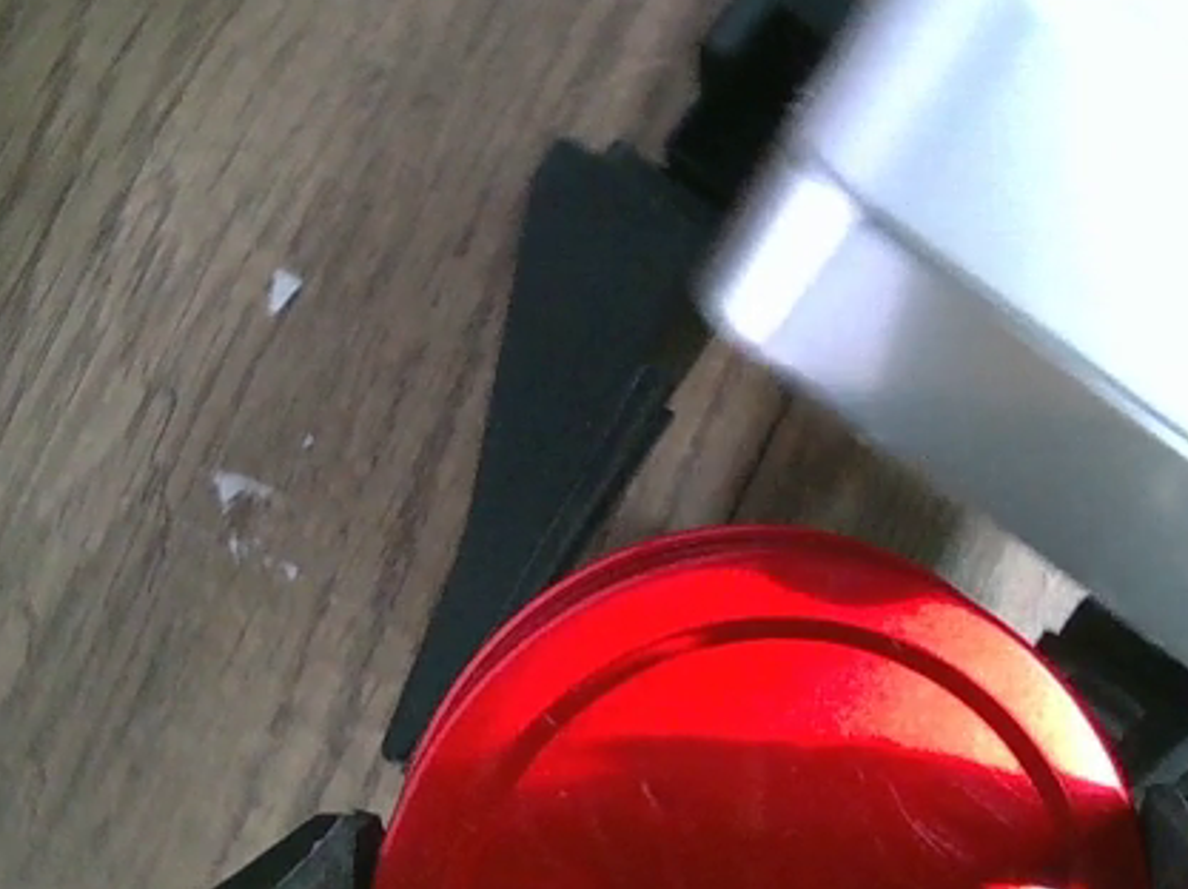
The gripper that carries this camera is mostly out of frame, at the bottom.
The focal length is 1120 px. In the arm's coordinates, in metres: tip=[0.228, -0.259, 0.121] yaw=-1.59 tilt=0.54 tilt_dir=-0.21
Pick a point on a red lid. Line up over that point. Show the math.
Red lid: pixel (762, 841)
Spot straight below the gripper: (765, 872)
Gap right in the image ≈ -0.001 m
Gap up in the image ≈ 0.005 m
Image right, in the arm's axes = (cos(yaw), sin(yaw)) = (cos(-1.59), sin(-1.59)) = (-0.019, -1.000)
Image up, in the arm's axes = (-sin(yaw), cos(yaw)) = (1.000, -0.019)
Move = gap right · image right + gap up · image up = -0.001 · (-0.019, -1.000) + 0.005 · (1.000, -0.019) = (0.005, 0.001) m
Goal = tip + move = (0.228, -0.259) + (0.005, 0.001) = (0.233, -0.258) m
Length of the move = √(0.005² + 0.001²) = 0.005 m
Already lined up (within 0.02 m)? 0.005 < 0.02, so yes
